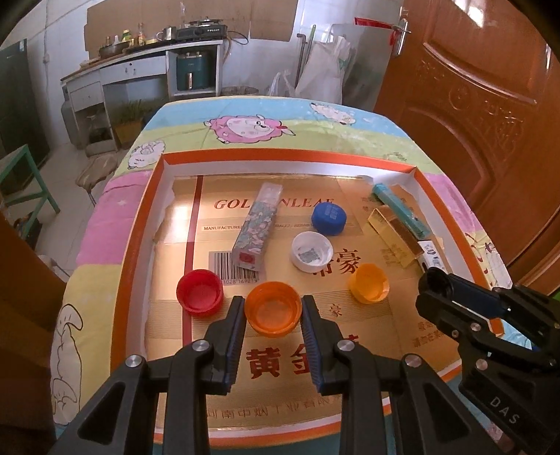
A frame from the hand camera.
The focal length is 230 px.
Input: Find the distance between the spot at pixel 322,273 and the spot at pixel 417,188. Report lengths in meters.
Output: My estimate is 0.185m.
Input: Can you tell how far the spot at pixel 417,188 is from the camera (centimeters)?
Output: It's about 24.7cm away.
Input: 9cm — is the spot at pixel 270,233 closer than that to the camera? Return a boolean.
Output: False
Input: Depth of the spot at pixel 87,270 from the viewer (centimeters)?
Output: 13.4cm, roughly.
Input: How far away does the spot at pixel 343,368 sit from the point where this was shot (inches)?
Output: Approximately 2.6in.
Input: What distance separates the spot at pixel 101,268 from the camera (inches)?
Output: Roughly 5.5in from the viewpoint.
